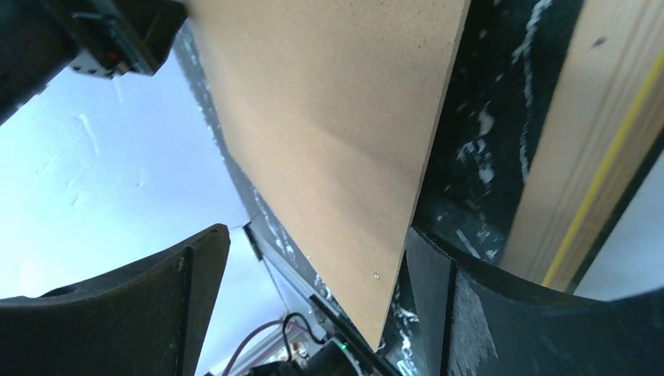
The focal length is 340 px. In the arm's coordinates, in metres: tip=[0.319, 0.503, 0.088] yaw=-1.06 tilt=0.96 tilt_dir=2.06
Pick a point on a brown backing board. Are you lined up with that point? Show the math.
Brown backing board: at (611, 68)
Where the gripper would land if lowered vertically: (398, 182)
Offset right in the image ~ 0.052 m
Offset up in the image ~ 0.085 m
Image right, in the arm's axes = (cos(yaw), sin(yaw)) = (cos(-1.06), sin(-1.06)) = (0.489, -0.872)
Image up, in the arm's axes = (-sin(yaw), cos(yaw)) = (0.872, 0.489)
Move = offset right * image right + offset up * image up = 0.052 * (0.489, -0.872) + 0.085 * (0.872, 0.489) = (0.100, -0.004) m
Goal = tip + move = (0.319, 0.503) + (0.100, -0.004) = (0.419, 0.499) m
Distance to move = sqrt(0.100**2 + (-0.004)**2) = 0.100 m
Lined up (within 0.02 m)? 0.100 >= 0.02, so no
